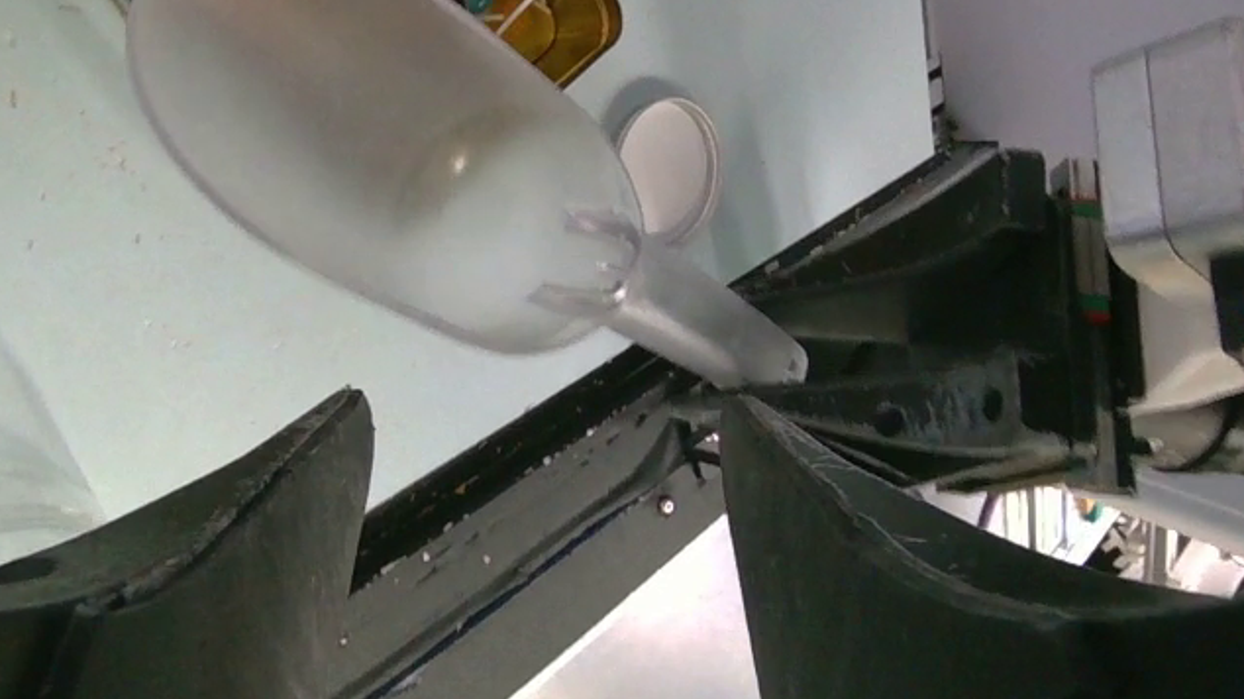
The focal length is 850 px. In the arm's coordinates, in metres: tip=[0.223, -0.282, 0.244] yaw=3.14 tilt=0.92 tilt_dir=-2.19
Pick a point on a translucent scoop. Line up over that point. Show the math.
Translucent scoop: at (365, 128)
Where the gripper would land: (181, 275)
Offset right in the picture ≈ -0.017 m, ignoring height (the point only appears right of the landing spot because of the viewpoint)
Offset up in the picture ≈ 0.050 m
Picture right, in the arm's axes = (cos(yaw), sin(yaw)) = (cos(3.14), sin(3.14)) = (-1.000, 0.002)
Picture up, in the arm's axes = (-sin(yaw), cos(yaw)) = (-0.002, -1.000)
Move = offset right · picture right + offset up · picture up = -0.017 · (-1.000, 0.002) + 0.050 · (-0.002, -1.000) = (0.017, -0.050) m
Target = tip + move = (0.223, -0.282) + (0.017, -0.050) = (0.240, -0.332) m
Distance to move = √(0.017² + (-0.050)²) = 0.053 m
Lined up to begin with (within 0.02 m)? 0.053 ≥ 0.02, so no
